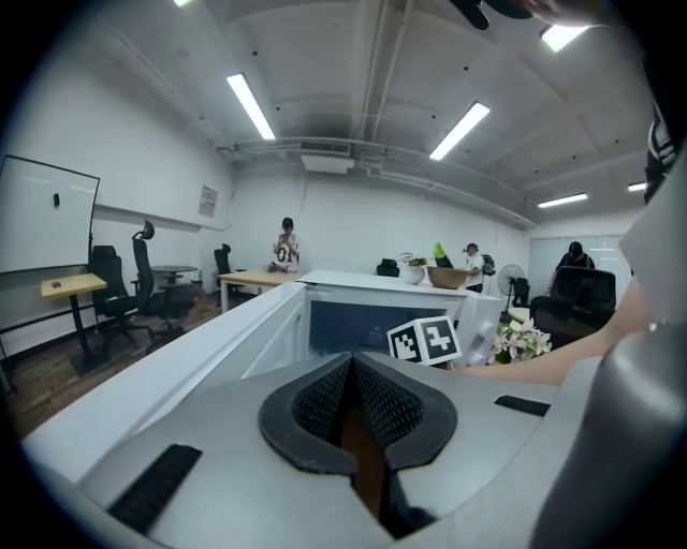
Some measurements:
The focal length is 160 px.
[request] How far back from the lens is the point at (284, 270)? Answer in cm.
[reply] Maybe 244.3 cm.
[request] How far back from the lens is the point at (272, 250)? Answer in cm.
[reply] Maybe 341.8 cm.
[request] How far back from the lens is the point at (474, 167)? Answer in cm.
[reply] Maybe 290.6 cm.
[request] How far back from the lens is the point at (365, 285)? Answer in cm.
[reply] Maybe 31.1 cm.
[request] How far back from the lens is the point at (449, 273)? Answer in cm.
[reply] Maybe 35.0 cm.
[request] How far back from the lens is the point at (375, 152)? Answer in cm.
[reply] Maybe 268.9 cm.
